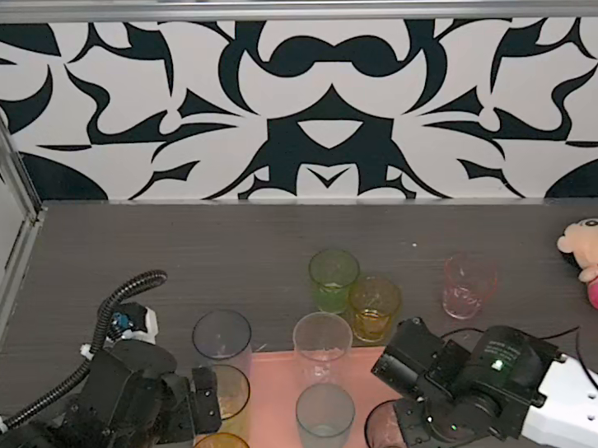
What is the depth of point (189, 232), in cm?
125.3
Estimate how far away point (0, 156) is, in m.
1.175
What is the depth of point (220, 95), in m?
1.104
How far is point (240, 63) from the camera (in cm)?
105.4
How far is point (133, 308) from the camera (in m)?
0.630
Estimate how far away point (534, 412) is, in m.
0.493
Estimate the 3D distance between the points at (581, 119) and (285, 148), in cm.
54.9
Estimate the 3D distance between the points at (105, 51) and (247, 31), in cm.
23.7
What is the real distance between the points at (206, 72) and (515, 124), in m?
0.571
